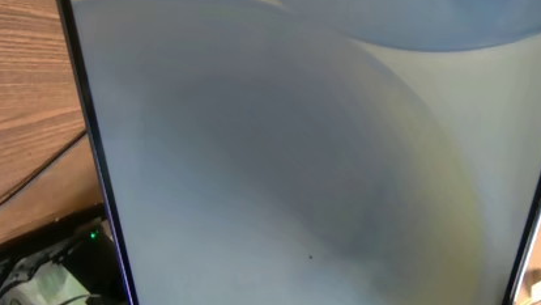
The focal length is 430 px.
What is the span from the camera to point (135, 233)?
0.256 ft

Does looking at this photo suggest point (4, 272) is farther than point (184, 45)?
Yes

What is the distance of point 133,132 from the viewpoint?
7.1cm

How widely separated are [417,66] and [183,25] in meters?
0.034

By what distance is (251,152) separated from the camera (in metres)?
0.069

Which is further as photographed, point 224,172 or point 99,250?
point 99,250

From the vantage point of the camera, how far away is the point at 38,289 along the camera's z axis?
20.34 inches

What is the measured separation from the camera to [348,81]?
63mm

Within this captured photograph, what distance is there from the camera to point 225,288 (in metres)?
0.080

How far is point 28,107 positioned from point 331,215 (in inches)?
13.47

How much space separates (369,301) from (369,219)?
0.68 inches

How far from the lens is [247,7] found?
2.41 inches

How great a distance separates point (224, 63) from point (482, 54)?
0.038 m

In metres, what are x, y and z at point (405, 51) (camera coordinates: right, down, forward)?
(0.019, -0.014, 0.060)

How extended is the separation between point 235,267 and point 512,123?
0.053 m

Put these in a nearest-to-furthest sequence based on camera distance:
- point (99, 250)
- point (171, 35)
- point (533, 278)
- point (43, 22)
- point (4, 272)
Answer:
point (171, 35) < point (43, 22) < point (4, 272) < point (99, 250) < point (533, 278)

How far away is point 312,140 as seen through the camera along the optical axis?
0.221 feet

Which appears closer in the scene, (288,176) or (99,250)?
(288,176)

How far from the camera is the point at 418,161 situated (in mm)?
65

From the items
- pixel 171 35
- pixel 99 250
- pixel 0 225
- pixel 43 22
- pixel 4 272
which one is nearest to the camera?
pixel 171 35

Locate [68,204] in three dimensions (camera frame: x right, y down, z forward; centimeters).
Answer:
(-23.8, 6.4, 53.7)

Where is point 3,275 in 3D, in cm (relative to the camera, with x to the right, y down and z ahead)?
(-28.4, 13.3, 48.6)
